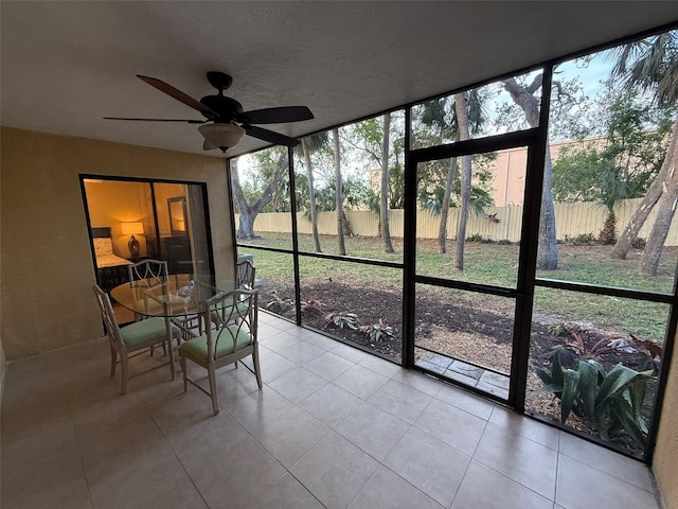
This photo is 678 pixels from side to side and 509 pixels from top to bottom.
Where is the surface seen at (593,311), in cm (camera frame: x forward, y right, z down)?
(178, 167, 37)

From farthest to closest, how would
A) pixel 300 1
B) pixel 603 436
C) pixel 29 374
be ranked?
1. pixel 29 374
2. pixel 603 436
3. pixel 300 1

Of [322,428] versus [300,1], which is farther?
[322,428]

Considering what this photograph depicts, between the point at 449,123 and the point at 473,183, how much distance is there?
537mm

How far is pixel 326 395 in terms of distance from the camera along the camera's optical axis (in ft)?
7.17

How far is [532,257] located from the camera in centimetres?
183

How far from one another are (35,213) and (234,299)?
258cm

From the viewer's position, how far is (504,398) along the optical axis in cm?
205

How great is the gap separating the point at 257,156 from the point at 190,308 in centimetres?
334

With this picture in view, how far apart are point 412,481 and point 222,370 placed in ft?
6.12

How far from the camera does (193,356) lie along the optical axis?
207 cm

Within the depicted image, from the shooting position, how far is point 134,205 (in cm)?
412

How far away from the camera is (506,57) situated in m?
1.64

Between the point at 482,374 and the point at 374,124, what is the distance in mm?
2894

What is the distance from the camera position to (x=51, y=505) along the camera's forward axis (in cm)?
138

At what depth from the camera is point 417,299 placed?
8.16ft

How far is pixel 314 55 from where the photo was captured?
1600mm

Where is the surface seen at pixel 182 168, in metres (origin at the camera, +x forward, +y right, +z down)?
(3.81, -2.19, -1.21)

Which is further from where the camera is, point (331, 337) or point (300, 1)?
point (331, 337)

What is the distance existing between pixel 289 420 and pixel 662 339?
2329mm

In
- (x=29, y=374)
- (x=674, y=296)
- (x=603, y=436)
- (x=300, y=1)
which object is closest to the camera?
(x=300, y=1)

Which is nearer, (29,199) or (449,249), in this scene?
(449,249)

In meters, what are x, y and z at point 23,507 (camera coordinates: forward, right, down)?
(1.37, -1.59, 1.27)
